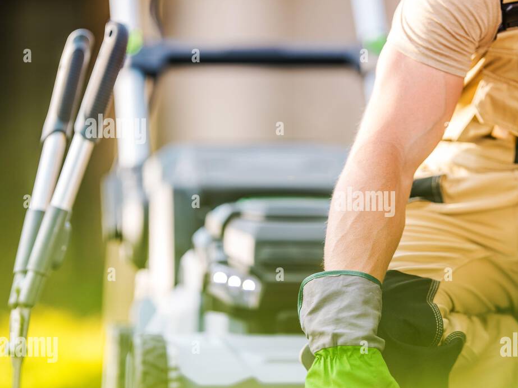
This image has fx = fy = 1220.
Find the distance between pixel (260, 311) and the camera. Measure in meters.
1.776 meters
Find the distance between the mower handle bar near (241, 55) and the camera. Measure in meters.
2.081 meters
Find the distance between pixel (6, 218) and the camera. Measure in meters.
1.662 meters
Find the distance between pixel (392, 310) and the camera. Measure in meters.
1.459 meters
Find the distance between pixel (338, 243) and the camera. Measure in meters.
1.351 meters
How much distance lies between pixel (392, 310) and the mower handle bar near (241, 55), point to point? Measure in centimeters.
77.5 centimeters
